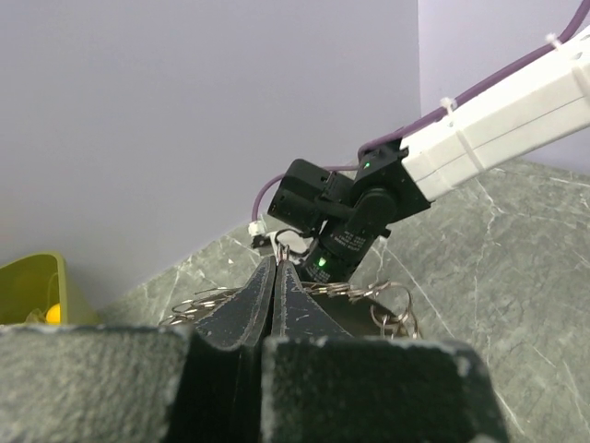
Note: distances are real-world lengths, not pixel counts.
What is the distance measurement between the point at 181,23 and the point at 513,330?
0.67 meters

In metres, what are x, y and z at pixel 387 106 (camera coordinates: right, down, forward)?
(0.238, -0.297, 0.913)

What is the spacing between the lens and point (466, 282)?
540 mm

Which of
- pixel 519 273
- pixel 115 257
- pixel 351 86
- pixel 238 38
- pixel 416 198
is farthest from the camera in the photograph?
pixel 351 86

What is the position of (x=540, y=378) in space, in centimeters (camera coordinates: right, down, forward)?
(28.4, 17.8, 41.0)

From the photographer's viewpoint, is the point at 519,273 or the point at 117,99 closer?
the point at 519,273

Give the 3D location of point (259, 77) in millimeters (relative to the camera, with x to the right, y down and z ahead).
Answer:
(-66, -281, 691)

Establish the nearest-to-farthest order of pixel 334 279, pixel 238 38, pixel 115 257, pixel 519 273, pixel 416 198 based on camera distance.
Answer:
pixel 416 198 < pixel 334 279 < pixel 519 273 < pixel 238 38 < pixel 115 257

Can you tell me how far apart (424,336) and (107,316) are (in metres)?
0.56

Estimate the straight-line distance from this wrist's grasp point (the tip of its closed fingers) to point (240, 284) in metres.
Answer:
0.52

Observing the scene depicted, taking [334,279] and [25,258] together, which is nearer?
[334,279]

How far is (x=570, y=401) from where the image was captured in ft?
1.27

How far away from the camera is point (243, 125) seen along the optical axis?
715 mm

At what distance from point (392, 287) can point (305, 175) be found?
28.2cm

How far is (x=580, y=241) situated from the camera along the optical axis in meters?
0.55

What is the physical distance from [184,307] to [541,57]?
23.42 inches

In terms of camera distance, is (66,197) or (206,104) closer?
(66,197)

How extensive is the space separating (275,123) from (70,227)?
42.9 cm

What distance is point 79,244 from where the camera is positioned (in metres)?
0.63

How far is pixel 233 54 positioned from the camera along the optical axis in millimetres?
646

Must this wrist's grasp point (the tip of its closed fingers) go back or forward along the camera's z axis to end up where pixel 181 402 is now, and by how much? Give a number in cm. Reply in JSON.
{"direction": "back", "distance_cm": 11.4}

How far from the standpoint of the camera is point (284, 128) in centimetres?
77.1

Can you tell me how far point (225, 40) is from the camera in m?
0.63

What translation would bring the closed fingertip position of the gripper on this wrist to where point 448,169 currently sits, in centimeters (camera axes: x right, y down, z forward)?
(13.6, -6.3, 15.3)

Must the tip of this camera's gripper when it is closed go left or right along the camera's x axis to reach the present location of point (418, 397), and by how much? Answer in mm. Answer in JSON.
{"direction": "right", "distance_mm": 16}

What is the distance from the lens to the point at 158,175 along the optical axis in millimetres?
661

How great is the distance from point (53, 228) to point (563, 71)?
694mm
